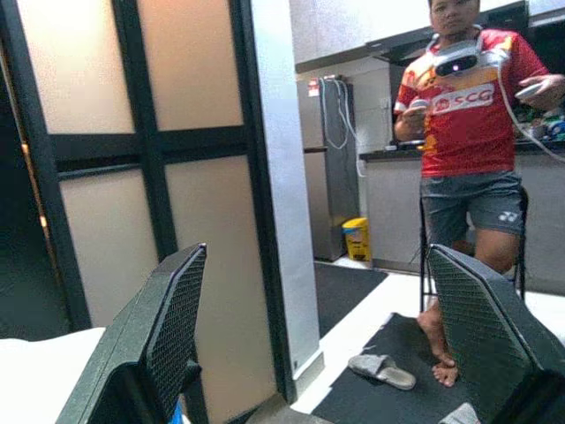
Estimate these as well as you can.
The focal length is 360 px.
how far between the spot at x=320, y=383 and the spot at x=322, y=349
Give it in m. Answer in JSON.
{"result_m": 0.198}
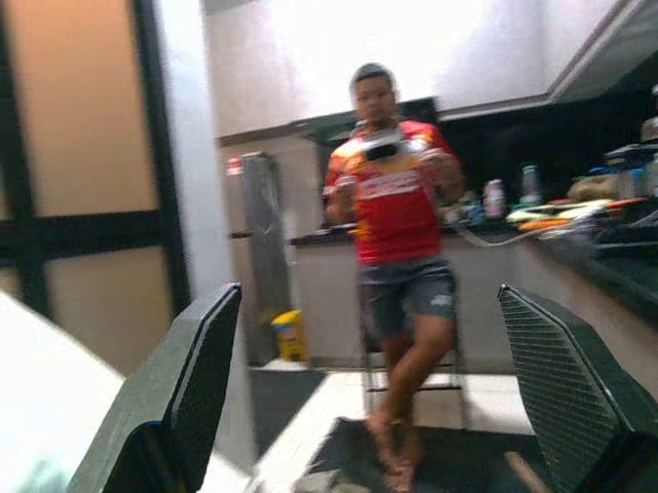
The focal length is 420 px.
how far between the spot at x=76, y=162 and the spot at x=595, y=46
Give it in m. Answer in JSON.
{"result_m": 1.415}
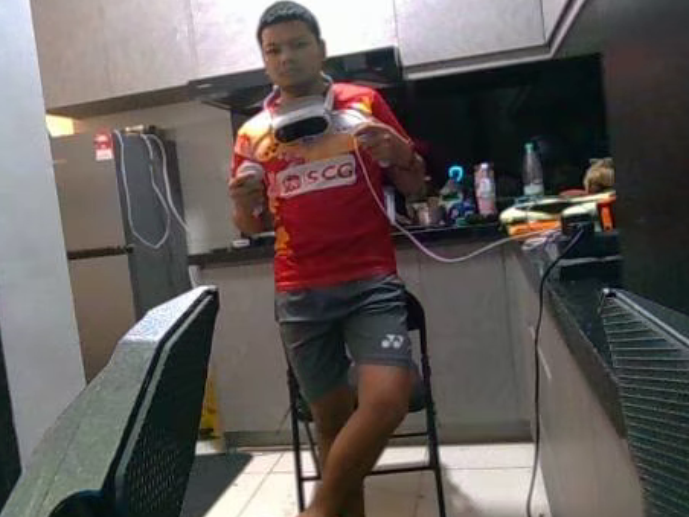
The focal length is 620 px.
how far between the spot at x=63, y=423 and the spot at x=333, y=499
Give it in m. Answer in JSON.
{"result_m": 1.369}
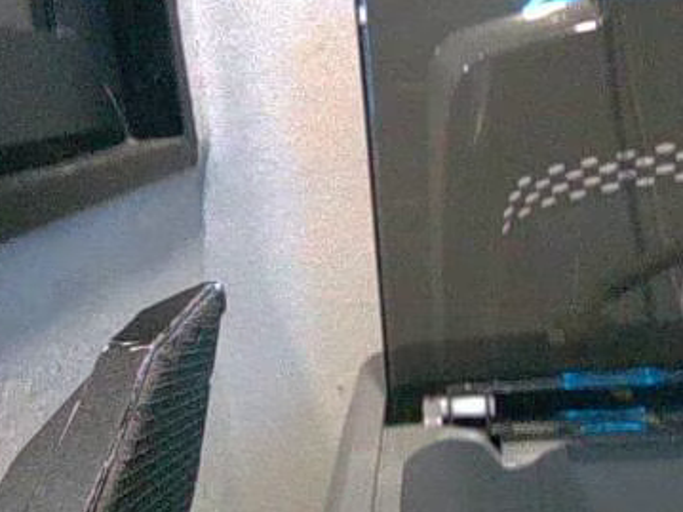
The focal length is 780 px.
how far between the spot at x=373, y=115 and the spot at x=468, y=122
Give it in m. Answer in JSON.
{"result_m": 0.055}
